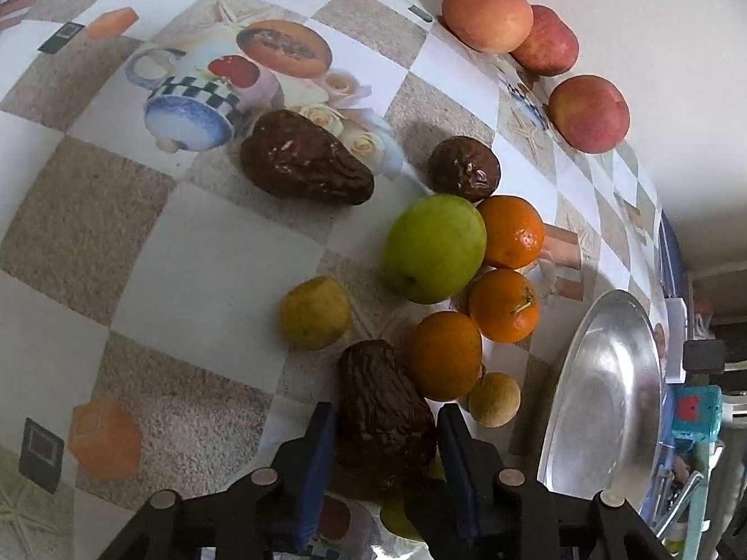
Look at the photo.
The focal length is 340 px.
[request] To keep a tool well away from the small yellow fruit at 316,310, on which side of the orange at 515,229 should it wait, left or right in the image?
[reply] Right.
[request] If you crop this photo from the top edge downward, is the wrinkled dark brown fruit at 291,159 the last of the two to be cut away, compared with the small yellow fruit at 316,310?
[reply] No.
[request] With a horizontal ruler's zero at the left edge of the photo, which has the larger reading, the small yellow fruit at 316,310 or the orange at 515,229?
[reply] The orange.
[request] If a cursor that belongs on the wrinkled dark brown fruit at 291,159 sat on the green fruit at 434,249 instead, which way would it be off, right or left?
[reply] Right.
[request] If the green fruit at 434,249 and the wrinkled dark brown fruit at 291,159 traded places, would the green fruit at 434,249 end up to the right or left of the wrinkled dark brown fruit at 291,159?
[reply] Left.
